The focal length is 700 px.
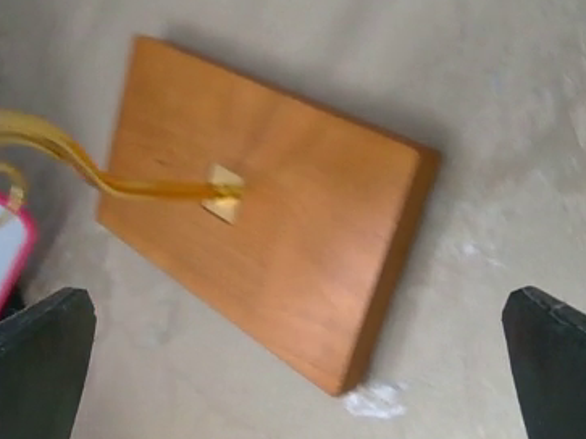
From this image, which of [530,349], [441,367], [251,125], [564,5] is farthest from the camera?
[251,125]

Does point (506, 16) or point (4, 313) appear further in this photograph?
point (4, 313)

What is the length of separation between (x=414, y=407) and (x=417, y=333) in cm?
3.4

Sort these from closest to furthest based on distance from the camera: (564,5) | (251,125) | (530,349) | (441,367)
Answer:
1. (530,349)
2. (564,5)
3. (441,367)
4. (251,125)

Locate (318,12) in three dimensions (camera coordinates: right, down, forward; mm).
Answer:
(13, -102, 348)

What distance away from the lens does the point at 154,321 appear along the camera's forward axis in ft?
1.45

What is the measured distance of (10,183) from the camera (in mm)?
557

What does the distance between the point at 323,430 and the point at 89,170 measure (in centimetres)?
17.0

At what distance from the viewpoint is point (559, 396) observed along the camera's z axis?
0.389 ft

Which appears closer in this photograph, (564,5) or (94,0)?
(564,5)

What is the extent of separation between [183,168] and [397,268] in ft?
0.46

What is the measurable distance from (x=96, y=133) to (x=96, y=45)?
5.9 cm

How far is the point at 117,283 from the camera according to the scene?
468 mm

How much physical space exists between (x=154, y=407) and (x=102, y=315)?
0.08 meters

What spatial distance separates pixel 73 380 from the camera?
13.7cm

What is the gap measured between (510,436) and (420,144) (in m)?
0.13

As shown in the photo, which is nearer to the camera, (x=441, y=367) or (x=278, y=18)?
(x=441, y=367)

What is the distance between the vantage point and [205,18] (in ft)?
1.33

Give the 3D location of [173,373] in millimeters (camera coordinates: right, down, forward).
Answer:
(-73, 95, 431)

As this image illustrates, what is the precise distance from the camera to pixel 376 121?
326 millimetres

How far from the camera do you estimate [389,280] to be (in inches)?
12.20

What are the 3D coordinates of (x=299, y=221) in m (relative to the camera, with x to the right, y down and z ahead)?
(0.003, 0.001, 0.331)

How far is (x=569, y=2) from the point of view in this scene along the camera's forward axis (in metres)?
0.27
